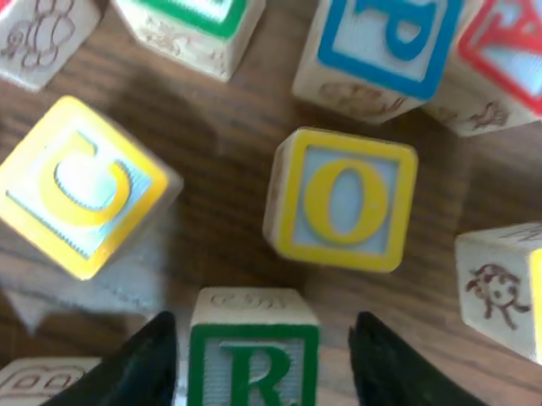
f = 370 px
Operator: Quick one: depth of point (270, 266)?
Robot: Roughly 114 millimetres from the viewpoint.
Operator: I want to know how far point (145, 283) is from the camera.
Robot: About 110 millimetres from the camera.
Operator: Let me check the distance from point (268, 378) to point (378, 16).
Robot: 86 millimetres
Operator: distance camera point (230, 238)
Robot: I'd estimate 112 millimetres.
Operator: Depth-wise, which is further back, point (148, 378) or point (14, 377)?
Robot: Point (14, 377) is deeper.
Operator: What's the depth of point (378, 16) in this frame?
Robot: I'd estimate 84 millimetres.
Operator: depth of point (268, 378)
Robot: It's 83 millimetres away.
